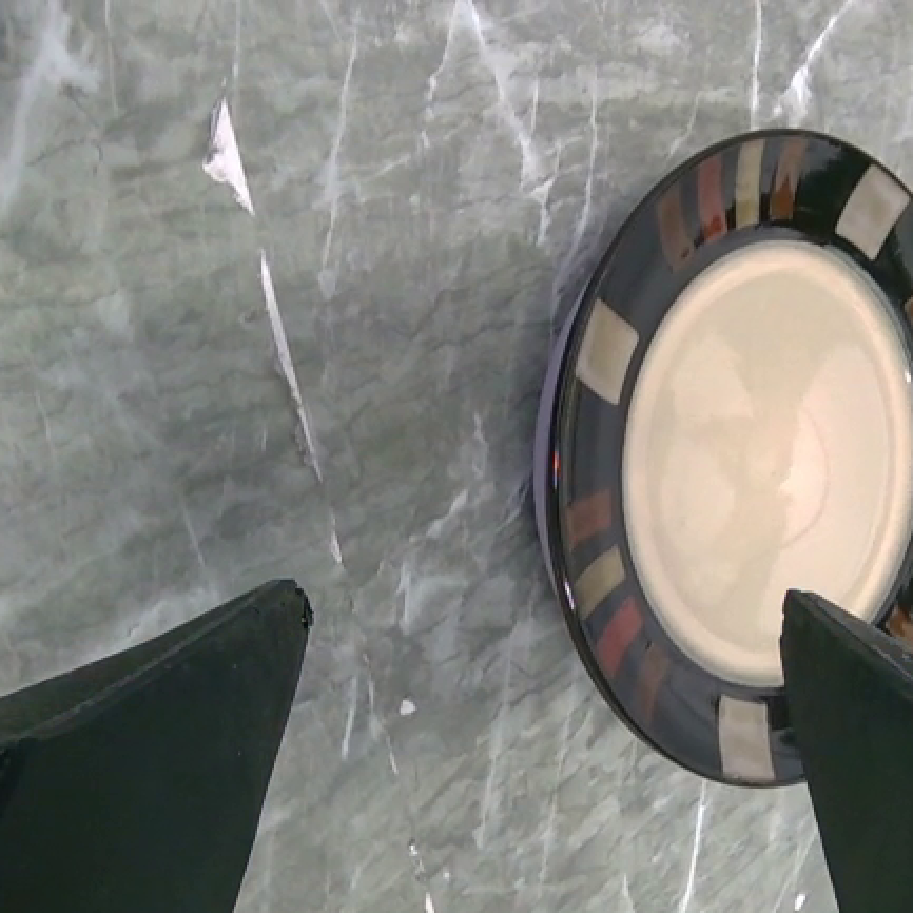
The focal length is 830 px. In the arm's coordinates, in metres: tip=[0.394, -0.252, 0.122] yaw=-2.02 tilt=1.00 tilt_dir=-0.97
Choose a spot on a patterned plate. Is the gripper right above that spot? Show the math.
Patterned plate: at (785, 190)
Spot straight below the gripper: (325, 549)
Error right in the picture ≈ 0.140 m
Error up in the picture ≈ 0.117 m
Picture right, in the arm's axes = (cos(yaw), sin(yaw)) = (cos(-2.02), sin(-2.02)) = (-0.434, -0.901)
Picture up, in the arm's axes = (-sin(yaw), cos(yaw)) = (0.901, -0.434)
Move = error right · picture right + error up · picture up = 0.140 · (-0.434, -0.901) + 0.117 · (0.901, -0.434) = (0.045, -0.177) m
Target = tip + move = (0.394, -0.252) + (0.045, -0.177) = (0.439, -0.429) m
Distance to move = √(0.045² + (-0.177)²) = 0.183 m
Lined up (within 0.02 m)? 0.183 ≥ 0.02, so no
